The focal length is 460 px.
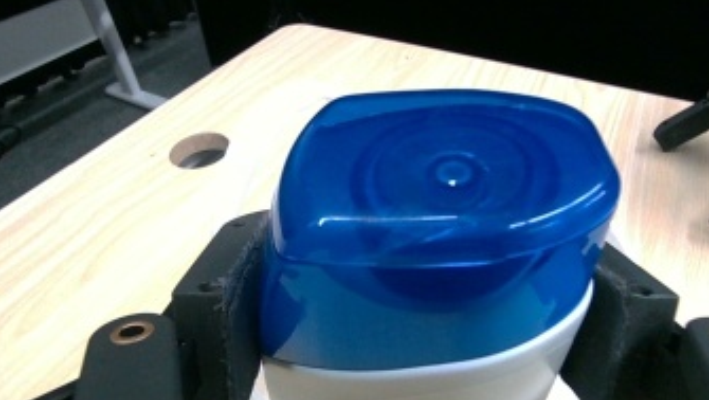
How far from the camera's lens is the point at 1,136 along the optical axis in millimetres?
1599

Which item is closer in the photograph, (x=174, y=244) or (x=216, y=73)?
(x=174, y=244)

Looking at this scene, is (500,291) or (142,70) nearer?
(500,291)

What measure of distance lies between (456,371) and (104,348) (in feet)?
0.17

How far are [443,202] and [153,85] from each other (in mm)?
1953

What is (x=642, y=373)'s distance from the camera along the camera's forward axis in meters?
0.07

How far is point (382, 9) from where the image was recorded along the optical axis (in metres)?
1.09

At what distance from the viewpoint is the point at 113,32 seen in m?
1.54

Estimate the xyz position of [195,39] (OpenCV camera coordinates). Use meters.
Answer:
(-0.707, -0.717, 2.076)

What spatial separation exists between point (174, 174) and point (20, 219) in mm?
110

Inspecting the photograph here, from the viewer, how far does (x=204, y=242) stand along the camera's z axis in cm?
30.5

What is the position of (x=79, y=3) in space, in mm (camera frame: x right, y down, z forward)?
(-882, -631, 1494)

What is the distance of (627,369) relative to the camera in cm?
7.3

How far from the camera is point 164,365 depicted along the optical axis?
2.38 inches

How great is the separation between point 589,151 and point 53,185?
0.40 meters

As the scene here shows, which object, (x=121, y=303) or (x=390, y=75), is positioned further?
(x=390, y=75)

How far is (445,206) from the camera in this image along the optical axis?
0.06 metres

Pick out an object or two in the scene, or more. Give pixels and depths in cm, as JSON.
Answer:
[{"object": "bottle", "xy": [441, 204], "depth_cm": 6.2}]
